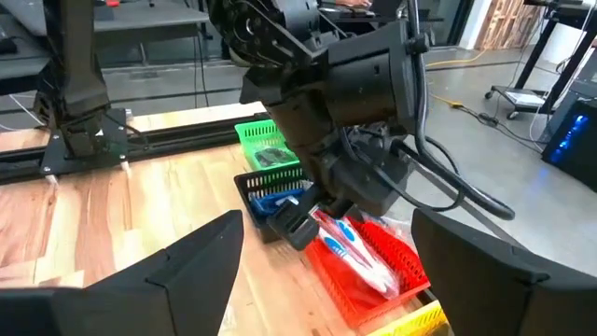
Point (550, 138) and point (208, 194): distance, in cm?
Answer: 291.3 centimetres.
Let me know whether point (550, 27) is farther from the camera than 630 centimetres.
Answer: No.
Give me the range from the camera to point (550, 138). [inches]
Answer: 95.6 inches.
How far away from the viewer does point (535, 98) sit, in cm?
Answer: 305.0 centimetres.
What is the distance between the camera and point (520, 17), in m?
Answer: 4.682 metres.
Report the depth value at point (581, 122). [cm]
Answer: 212.0 centimetres.
